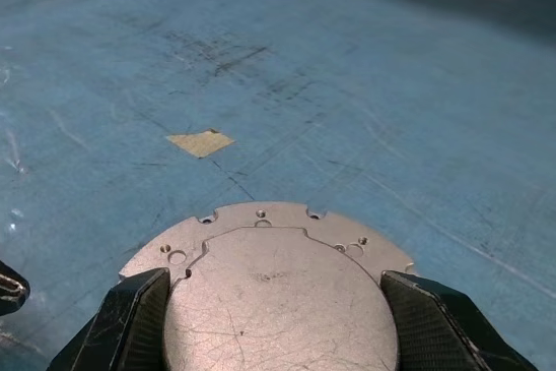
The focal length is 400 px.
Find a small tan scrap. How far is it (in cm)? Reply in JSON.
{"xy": [205, 143], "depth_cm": 21.3}
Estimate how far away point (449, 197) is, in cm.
19.1
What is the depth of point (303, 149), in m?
0.212
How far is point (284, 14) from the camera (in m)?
0.341
